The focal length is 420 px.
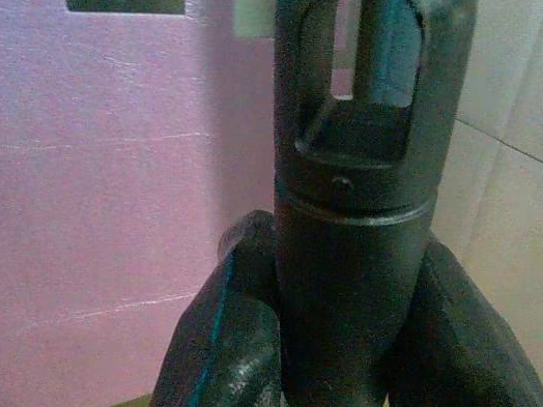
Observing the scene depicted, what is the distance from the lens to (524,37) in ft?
0.955

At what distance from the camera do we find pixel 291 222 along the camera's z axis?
6.0 cm

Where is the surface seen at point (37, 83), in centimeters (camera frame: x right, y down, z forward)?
(-13.9, -7.2, 25.6)

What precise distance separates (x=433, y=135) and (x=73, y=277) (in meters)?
0.330

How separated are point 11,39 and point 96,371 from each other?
278 mm

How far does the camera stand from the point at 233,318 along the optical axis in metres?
0.061

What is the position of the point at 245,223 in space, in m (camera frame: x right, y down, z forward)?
(-0.005, 0.004, 0.085)

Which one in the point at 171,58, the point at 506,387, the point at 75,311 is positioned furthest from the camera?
the point at 75,311

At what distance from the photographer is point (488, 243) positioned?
0.346 metres

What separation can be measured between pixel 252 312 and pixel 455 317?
30 mm

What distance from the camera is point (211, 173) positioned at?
0.322 m

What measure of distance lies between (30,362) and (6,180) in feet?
0.547

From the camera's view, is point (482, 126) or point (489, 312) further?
point (482, 126)

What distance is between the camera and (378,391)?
0.072m

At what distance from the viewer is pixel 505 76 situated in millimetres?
310

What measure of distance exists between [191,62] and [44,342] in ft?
0.835

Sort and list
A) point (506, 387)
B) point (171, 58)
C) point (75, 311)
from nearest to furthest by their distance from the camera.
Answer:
point (506, 387) → point (171, 58) → point (75, 311)

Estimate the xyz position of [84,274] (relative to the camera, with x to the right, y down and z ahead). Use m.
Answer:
(-0.144, 0.055, 0.330)

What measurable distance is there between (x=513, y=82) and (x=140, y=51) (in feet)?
0.867

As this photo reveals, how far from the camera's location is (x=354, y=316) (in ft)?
0.202

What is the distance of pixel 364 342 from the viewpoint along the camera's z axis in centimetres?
6.4

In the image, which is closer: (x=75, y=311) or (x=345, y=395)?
(x=345, y=395)

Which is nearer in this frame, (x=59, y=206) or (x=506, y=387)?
(x=506, y=387)
